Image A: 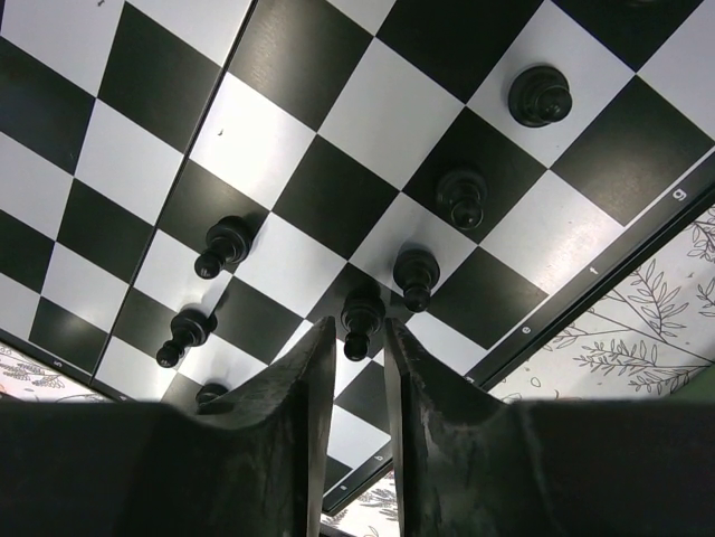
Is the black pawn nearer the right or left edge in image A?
left

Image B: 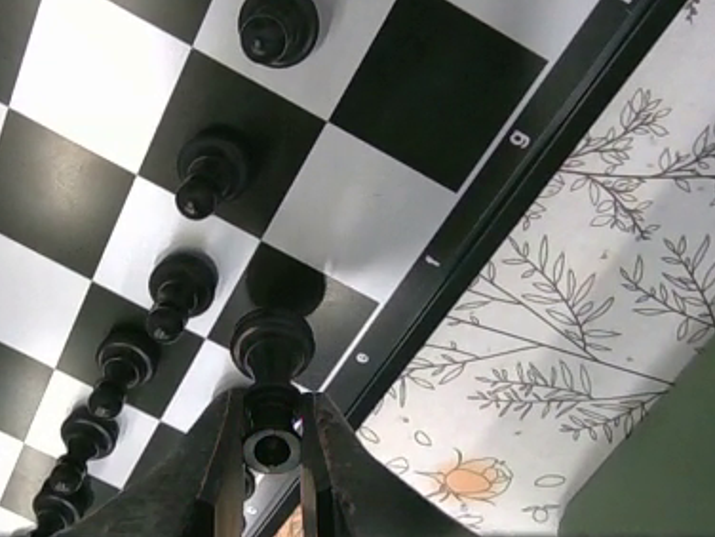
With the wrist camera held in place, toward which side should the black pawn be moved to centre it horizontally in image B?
right

